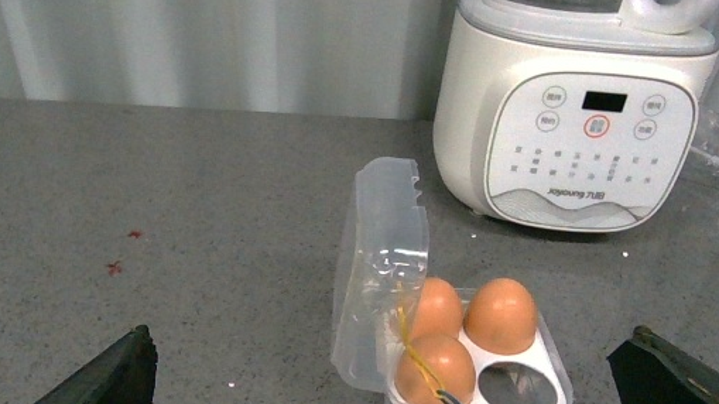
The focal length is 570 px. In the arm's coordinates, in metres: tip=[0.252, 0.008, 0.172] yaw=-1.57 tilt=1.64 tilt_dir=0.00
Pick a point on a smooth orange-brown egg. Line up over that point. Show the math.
Smooth orange-brown egg: at (440, 311)
Where the gripper would land: below the image
Gap right in the image: about 0.056 m
Gap up in the image: about 0.187 m
Image right, in the arm's axes = (cos(yaw), sin(yaw)) = (cos(-1.57), sin(-1.57)) = (0.001, -1.000)
Image up, in the arm's axes = (-sin(yaw), cos(yaw)) = (1.000, 0.001)
Move = gap right * image right + gap up * image up = 0.056 * (0.001, -1.000) + 0.187 * (1.000, 0.001) = (0.187, -0.056) m
Goal = tip + move = (0.252, 0.008) + (0.187, -0.056) = (0.439, -0.048) m
Length of the move = sqrt(0.187^2 + (-0.056)^2) = 0.195 m
Lined up before moving (within 0.02 m)? 0.195 >= 0.02, so no
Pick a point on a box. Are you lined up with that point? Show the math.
Box: at (521, 403)
Where the gripper would land: below the image
Gap right in the image: about 0.098 m
Gap up in the image: about 0.148 m
Image right, in the arm's axes = (cos(yaw), sin(yaw)) = (cos(-1.57), sin(-1.57)) = (0.001, -1.000)
Image up, in the arm's axes = (-sin(yaw), cos(yaw)) = (1.000, 0.001)
Move = gap right * image right + gap up * image up = 0.098 * (0.001, -1.000) + 0.148 * (1.000, 0.001) = (0.148, -0.098) m
Goal = tip + move = (0.252, 0.008) + (0.148, -0.098) = (0.400, -0.090) m
Length of the move = sqrt(0.148^2 + (-0.098)^2) = 0.178 m
Lined up (within 0.02 m)? 0.178 >= 0.02, so no
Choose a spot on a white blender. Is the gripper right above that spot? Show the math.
White blender: at (584, 50)
Where the gripper would land: below the image
Gap right in the image: about 0.177 m
Gap up in the image: about 0.347 m
Image right, in the arm's axes = (cos(yaw), sin(yaw)) = (cos(-1.57), sin(-1.57)) = (0.001, -1.000)
Image up, in the arm's axes = (-sin(yaw), cos(yaw)) = (1.000, 0.001)
Move = gap right * image right + gap up * image up = 0.177 * (0.001, -1.000) + 0.347 * (1.000, 0.001) = (0.347, -0.177) m
Goal = tip + move = (0.252, 0.008) + (0.347, -0.177) = (0.599, -0.169) m
Length of the move = sqrt(0.347^2 + (-0.177)^2) = 0.390 m
Lined up (within 0.02 m)? 0.390 >= 0.02, so no
